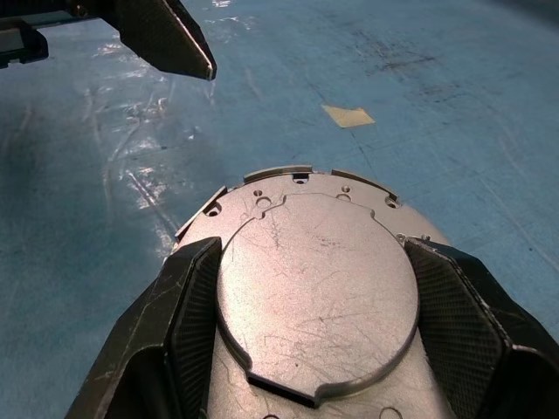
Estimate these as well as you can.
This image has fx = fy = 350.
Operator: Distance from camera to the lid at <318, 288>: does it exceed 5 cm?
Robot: yes
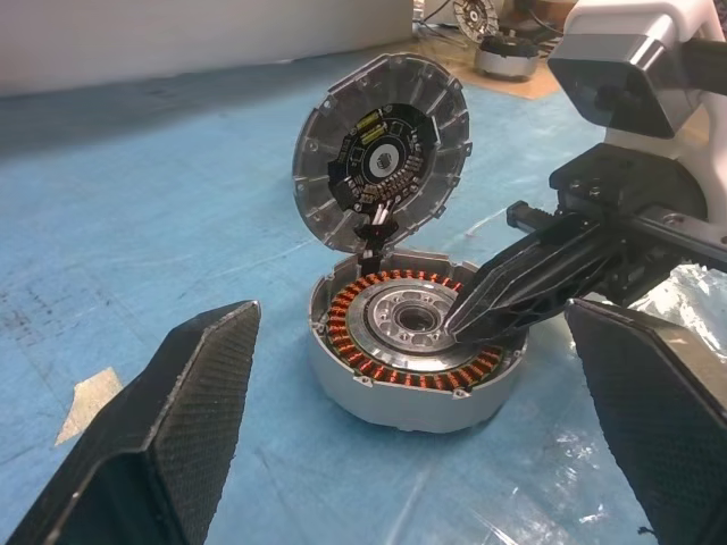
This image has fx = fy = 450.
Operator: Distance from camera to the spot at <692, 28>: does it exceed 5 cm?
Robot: yes
